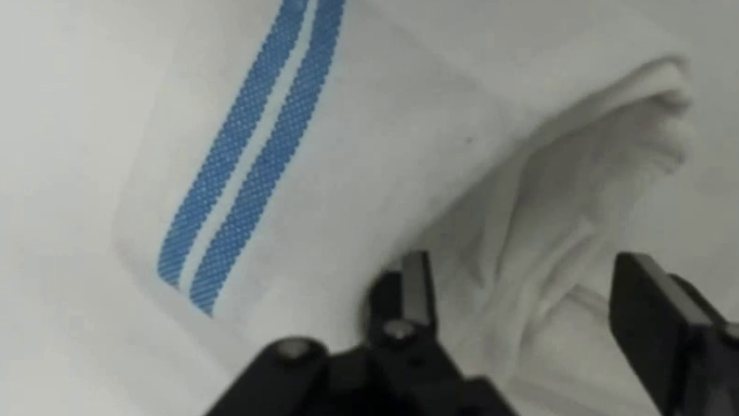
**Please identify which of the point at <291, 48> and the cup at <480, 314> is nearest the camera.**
Not found.

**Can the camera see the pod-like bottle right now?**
Nope.

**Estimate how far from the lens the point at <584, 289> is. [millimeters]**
228

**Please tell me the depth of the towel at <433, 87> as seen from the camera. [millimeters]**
156

